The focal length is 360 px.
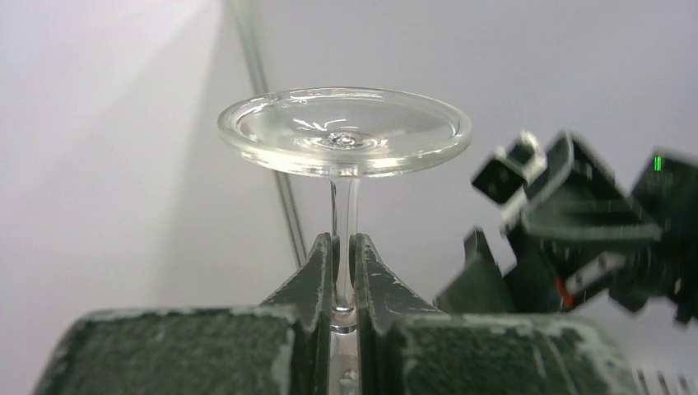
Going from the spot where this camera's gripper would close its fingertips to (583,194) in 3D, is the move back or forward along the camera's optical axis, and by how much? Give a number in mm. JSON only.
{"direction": "forward", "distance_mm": 86}

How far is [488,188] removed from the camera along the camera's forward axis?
347 millimetres

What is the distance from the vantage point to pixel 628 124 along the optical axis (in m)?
0.560

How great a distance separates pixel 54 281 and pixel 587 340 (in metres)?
0.665

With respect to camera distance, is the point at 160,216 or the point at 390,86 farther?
the point at 390,86

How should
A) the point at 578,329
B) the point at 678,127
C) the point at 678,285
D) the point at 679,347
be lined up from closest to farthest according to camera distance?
the point at 578,329, the point at 678,285, the point at 678,127, the point at 679,347

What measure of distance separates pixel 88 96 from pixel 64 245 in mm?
231

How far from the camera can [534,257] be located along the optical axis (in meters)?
0.277

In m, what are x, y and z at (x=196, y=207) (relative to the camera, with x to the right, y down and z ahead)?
(-0.317, 0.018, 0.711)

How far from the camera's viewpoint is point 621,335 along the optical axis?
2.160 ft

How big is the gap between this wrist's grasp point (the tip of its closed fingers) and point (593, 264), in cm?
19.2

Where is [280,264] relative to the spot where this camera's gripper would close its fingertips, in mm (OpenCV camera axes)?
(-190, 151, 769)

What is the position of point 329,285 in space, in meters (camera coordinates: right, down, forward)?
(-0.006, 0.022, 0.093)

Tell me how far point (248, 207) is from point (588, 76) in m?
0.711

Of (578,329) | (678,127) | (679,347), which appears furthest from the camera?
(679,347)

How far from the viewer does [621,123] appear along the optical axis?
1.850 feet

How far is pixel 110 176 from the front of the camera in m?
0.576

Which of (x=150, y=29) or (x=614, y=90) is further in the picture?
(x=150, y=29)

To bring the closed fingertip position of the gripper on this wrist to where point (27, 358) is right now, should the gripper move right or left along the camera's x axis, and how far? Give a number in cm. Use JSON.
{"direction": "left", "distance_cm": 44.2}

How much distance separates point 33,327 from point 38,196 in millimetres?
181

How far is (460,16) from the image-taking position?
2.043 ft

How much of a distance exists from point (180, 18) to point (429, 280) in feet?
2.476

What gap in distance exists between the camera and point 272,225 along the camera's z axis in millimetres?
899

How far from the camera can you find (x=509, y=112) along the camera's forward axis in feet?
2.076

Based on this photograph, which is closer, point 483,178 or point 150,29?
point 483,178

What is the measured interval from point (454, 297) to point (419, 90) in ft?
1.709

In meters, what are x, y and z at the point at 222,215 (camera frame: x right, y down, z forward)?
(-0.285, 0.035, 0.768)
